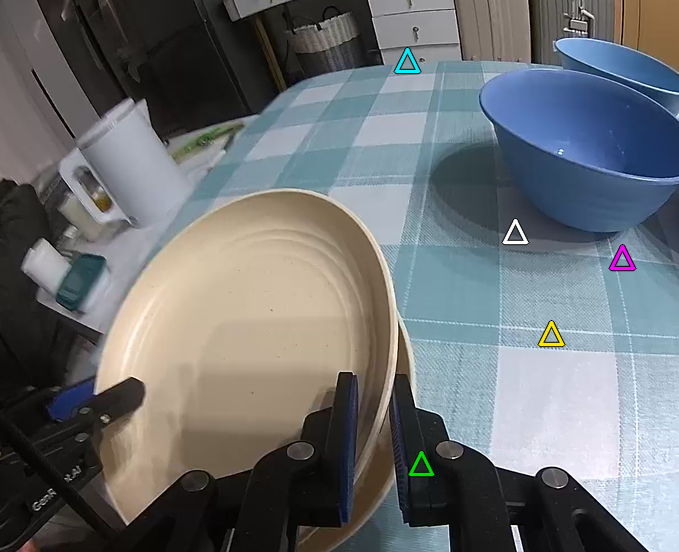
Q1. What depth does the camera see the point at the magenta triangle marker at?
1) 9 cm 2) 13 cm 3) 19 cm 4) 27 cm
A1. 3)

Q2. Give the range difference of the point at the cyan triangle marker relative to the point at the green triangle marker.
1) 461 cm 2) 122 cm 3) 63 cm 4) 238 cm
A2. 2)

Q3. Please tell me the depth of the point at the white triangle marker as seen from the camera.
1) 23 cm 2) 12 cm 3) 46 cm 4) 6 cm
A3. 1)

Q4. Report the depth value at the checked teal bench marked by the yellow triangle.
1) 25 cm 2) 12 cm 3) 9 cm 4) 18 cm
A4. 4)

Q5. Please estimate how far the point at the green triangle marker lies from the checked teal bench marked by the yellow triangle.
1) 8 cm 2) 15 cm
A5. 2)

